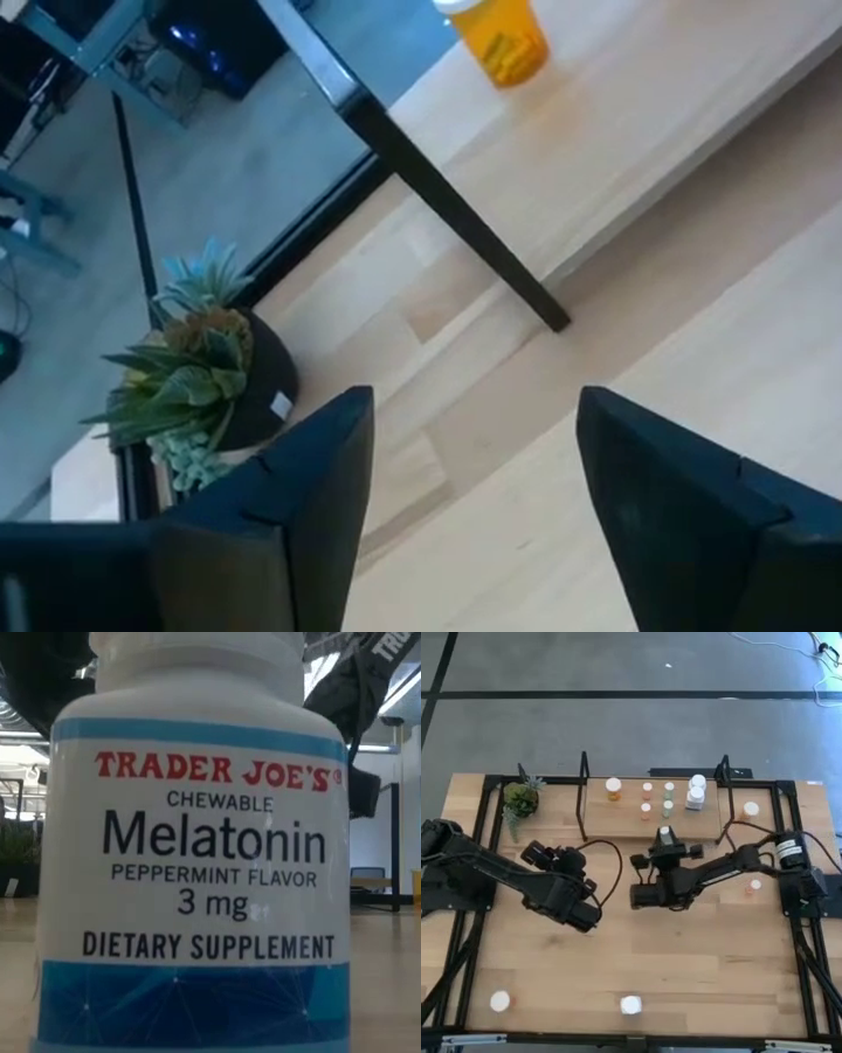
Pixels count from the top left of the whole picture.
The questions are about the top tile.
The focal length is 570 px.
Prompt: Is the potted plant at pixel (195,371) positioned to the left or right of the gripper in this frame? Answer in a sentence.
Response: From the hand's current position, the potted plant at pixel (195,371) is to the left.

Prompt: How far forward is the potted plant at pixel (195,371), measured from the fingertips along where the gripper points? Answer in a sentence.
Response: Measured along the approach axis, the fingertips are short of the potted plant at pixel (195,371) by 201 mm.

